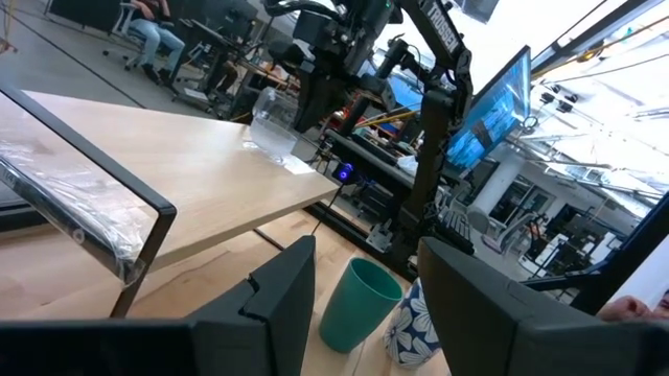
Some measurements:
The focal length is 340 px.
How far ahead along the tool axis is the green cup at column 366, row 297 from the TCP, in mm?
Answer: 239 millimeters.
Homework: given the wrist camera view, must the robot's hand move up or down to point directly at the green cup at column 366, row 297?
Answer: Down.
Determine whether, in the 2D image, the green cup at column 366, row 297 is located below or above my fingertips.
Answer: Below.
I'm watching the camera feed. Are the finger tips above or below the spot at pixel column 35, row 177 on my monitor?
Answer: Below.
